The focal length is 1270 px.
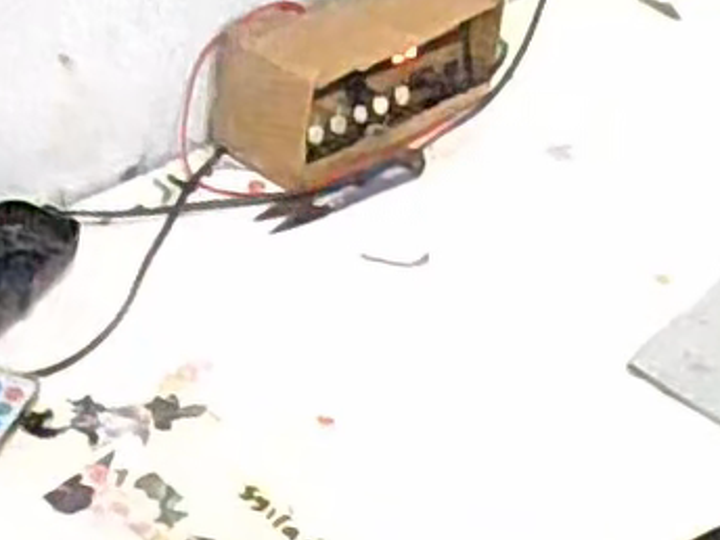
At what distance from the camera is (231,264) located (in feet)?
2.161

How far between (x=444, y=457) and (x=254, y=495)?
0.090 m

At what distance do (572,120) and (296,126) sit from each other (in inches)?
7.67

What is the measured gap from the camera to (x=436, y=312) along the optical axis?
25.59 inches

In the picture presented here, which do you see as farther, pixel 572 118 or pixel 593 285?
pixel 572 118

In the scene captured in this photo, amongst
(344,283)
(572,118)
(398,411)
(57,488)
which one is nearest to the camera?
(57,488)

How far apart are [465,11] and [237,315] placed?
0.251 meters

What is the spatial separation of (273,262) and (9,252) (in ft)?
0.446

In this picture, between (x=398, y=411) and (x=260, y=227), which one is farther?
(x=260, y=227)

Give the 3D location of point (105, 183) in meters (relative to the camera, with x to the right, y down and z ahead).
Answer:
(-0.141, -0.048, 0.697)

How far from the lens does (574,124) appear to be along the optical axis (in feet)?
2.583

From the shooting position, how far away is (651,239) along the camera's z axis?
0.703 metres

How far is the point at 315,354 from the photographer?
0.618 metres

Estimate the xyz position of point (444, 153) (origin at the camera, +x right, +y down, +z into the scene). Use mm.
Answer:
(50, -69, 753)

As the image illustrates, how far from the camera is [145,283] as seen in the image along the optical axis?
63.8 centimetres

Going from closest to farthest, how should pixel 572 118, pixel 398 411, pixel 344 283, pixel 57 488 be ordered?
pixel 57 488 < pixel 398 411 < pixel 344 283 < pixel 572 118

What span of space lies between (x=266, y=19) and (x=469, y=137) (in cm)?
14.2

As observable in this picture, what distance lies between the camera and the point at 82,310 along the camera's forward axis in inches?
24.16

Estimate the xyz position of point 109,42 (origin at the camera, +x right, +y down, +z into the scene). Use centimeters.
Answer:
(-13.0, -11.8, 65.3)

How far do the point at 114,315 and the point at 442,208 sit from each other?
0.663 feet

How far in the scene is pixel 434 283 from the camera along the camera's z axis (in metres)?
0.666

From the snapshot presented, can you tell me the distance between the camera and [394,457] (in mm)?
571

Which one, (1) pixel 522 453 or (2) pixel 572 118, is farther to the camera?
(2) pixel 572 118
